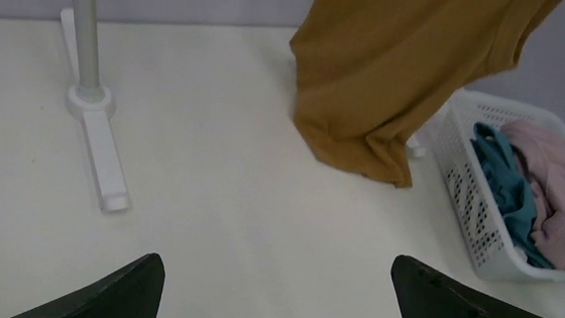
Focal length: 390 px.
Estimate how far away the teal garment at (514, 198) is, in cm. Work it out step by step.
Actual size: about 22.7 cm
Opposite edges: (484, 124), (543, 267)
Size in pixels = sqrt((543 - 484)^2 + (267 - 124)^2) = 155 px
Depth = focal length * actual size / size in pixels = 390 * 22.7 / 155 = 57.1 cm
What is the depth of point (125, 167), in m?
0.52
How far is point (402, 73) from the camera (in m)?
0.52
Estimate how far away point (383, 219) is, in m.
0.61
